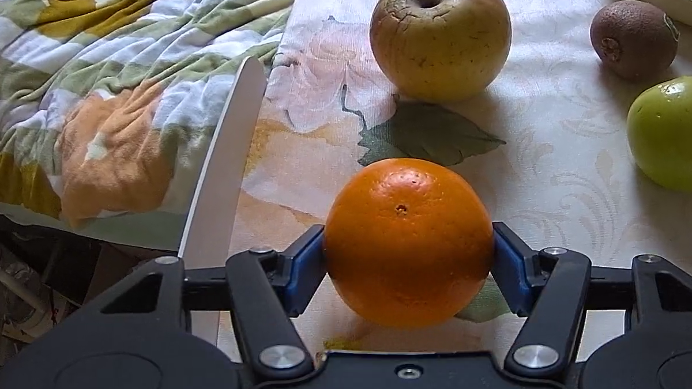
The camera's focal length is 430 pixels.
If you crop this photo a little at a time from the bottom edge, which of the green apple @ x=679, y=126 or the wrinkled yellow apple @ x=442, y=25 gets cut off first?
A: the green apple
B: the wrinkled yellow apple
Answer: A: the green apple
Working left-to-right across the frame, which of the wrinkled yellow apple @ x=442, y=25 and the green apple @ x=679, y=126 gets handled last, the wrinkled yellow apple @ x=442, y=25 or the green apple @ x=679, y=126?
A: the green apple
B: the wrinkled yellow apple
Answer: A: the green apple
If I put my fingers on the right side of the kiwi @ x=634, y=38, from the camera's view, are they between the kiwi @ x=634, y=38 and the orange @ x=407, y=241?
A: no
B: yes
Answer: A: no
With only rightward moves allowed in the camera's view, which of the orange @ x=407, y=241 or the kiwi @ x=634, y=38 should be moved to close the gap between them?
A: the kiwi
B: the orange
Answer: B: the orange
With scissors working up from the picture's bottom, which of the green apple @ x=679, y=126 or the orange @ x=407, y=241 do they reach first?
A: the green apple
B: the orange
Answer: B: the orange
